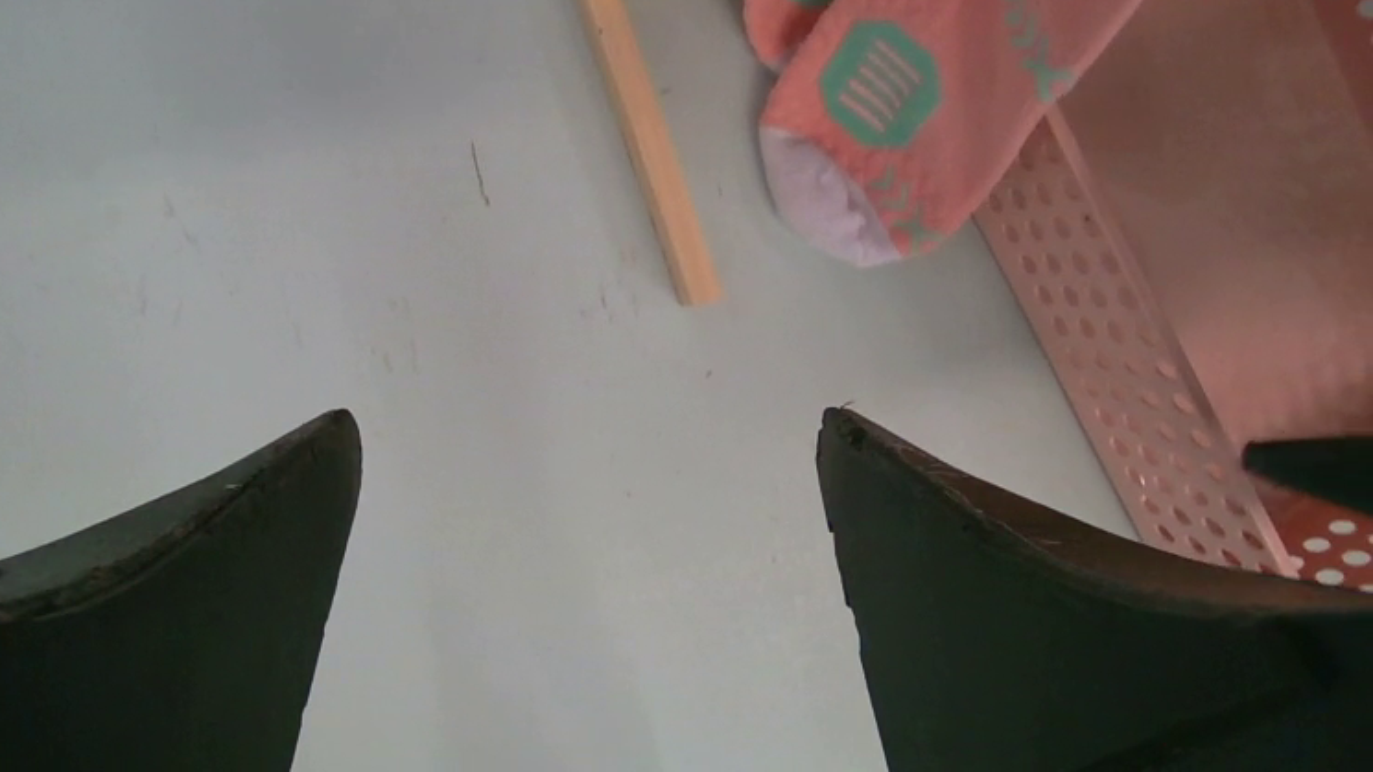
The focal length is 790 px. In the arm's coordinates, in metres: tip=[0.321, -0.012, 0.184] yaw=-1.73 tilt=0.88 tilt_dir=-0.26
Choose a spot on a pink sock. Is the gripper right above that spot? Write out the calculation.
Pink sock: at (985, 6)
Spot straight below the gripper: (543, 372)
Gap right in the image ≈ 0.135 m
Gap up in the image ≈ 0.118 m
Image right, in the arm's axes = (cos(yaw), sin(yaw)) = (cos(-1.73), sin(-1.73)) = (-0.159, -0.987)
Image up, in the arm's axes = (-sin(yaw), cos(yaw)) = (0.987, -0.159)
Move = gap right * image right + gap up * image up = 0.135 * (-0.159, -0.987) + 0.118 * (0.987, -0.159) = (0.095, -0.152) m
New position = tip + move = (0.321, -0.012) + (0.095, -0.152) = (0.416, -0.164) m
Length of the move = sqrt(0.095^2 + (-0.152)^2) = 0.179 m
Lined up (within 0.02 m)? 0.179 >= 0.02, so no
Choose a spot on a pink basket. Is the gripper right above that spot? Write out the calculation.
Pink basket: at (1174, 220)
Spot straight below the gripper: (543, 372)
Gap right in the image ≈ 0.288 m
Gap up in the image ≈ 0.065 m
Image right, in the arm's axes = (cos(yaw), sin(yaw)) = (cos(-1.73), sin(-1.73)) = (-0.159, -0.987)
Image up, in the arm's axes = (-sin(yaw), cos(yaw)) = (0.987, -0.159)
Move = gap right * image right + gap up * image up = 0.288 * (-0.159, -0.987) + 0.065 * (0.987, -0.159) = (0.018, -0.295) m
New position = tip + move = (0.321, -0.012) + (0.018, -0.295) = (0.339, -0.307) m
Length of the move = sqrt(0.018^2 + (-0.295)^2) = 0.296 m
Lined up (within 0.02 m)? 0.296 >= 0.02, so no
